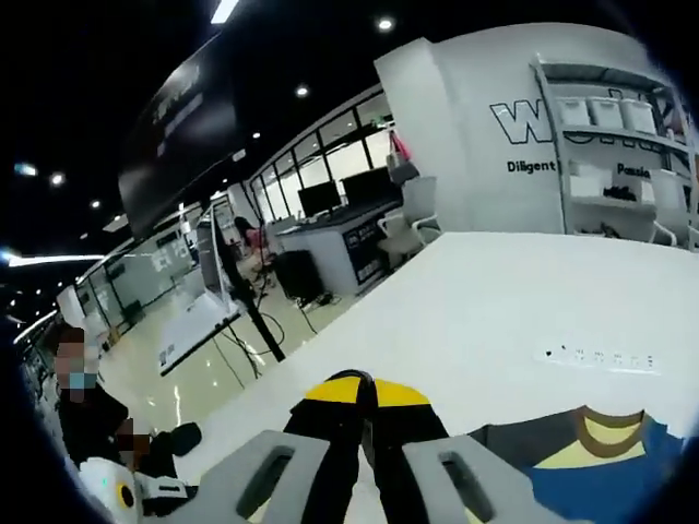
If I'm looking through this camera, how far away is the point at [323, 147]? Report lengths in m. 3.73 m
How far into the scene is the point at [369, 152], counting from the camera? Report lengths in m. 3.26 m
I want to know how far the point at [181, 325] is from the camera. Report lengths in m. 0.49 m
What is the depth value of the point at [540, 147]? Report lengths in m. 1.49 m
